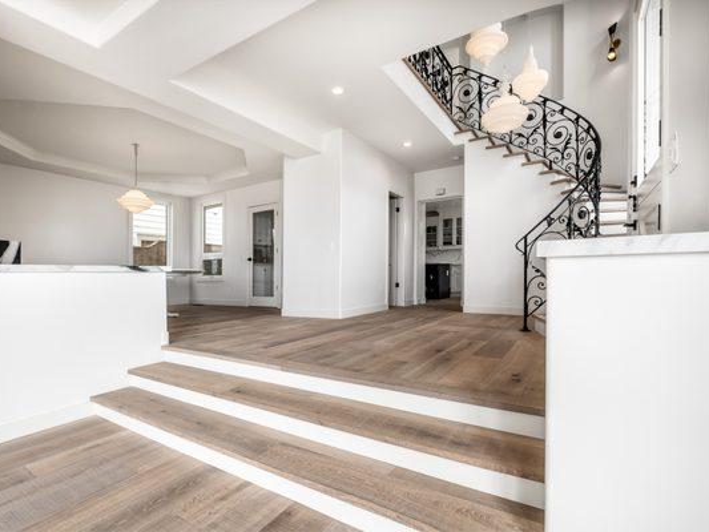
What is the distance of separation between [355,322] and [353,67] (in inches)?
115

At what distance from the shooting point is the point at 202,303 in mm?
8261

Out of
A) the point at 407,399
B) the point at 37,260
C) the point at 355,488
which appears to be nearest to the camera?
the point at 355,488

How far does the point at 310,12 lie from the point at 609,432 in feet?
10.4

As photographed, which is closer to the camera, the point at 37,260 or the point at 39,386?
the point at 39,386

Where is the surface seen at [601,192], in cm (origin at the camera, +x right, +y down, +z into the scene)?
(347, -104, 495)

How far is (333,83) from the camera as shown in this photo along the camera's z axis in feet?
12.2

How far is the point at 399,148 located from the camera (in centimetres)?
581

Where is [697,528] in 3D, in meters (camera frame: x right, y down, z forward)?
(0.92, 0.71, 0.96)

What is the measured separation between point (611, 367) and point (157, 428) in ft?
7.49

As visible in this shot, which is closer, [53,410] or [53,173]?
[53,410]

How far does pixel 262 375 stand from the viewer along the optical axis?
2.42m

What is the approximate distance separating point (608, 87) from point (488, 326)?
4661mm

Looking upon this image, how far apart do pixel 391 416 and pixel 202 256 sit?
752 cm

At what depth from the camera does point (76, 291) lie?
2429mm

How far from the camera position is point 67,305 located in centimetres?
238

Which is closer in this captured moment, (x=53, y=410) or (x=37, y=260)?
(x=53, y=410)

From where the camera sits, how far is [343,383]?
81.8 inches

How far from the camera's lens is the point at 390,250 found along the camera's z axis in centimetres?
701

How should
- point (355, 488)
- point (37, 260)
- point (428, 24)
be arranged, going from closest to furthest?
point (355, 488) < point (428, 24) < point (37, 260)

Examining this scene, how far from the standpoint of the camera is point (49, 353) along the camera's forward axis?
7.52 ft

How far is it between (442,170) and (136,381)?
615 centimetres

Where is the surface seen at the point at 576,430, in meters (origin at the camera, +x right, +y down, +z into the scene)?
(0.67, 0.50, 1.07)
